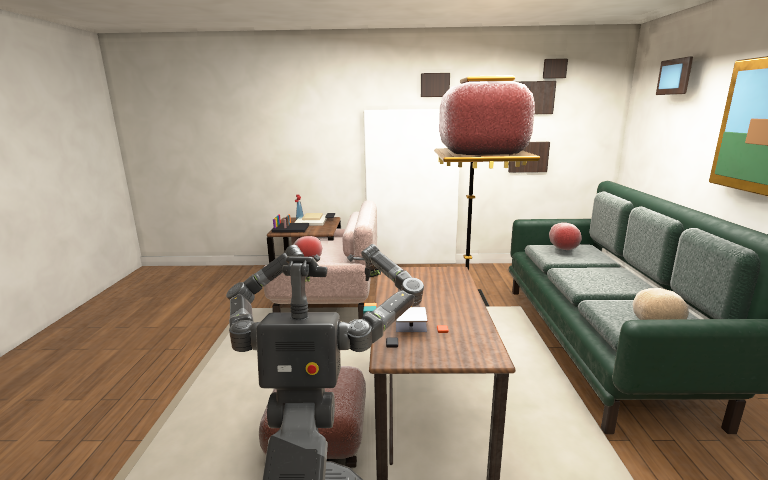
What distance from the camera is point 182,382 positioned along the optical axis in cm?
305.7

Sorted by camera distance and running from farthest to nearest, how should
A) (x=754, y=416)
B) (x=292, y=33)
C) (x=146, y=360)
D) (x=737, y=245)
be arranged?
(x=292, y=33), (x=146, y=360), (x=754, y=416), (x=737, y=245)

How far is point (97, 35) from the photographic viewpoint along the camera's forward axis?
4.574 metres

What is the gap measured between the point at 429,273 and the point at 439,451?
3.608 ft

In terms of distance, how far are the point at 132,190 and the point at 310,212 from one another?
215.0cm

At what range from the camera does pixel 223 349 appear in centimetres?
342.8

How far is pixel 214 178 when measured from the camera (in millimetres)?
5029

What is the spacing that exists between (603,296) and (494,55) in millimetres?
2882

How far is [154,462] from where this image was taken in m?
2.340

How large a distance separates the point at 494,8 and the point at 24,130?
4.200 metres

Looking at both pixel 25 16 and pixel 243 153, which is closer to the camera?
pixel 25 16

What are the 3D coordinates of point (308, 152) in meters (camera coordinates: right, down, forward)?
(-0.879, -1.019, 4.921)

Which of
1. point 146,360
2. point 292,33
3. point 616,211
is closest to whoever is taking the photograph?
point 146,360

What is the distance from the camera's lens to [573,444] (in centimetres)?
242.2

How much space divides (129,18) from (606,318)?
4660mm

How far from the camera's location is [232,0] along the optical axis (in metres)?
3.266

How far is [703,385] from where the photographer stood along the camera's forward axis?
226.3cm

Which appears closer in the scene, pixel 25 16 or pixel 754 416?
pixel 754 416

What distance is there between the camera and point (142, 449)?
7.965 ft

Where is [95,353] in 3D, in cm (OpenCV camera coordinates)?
(-234.6, 92.3, 343.7)

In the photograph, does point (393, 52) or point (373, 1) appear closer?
point (373, 1)

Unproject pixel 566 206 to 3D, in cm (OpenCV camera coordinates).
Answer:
(219.0, -40.2, 507.1)

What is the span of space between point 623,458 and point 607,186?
7.991ft
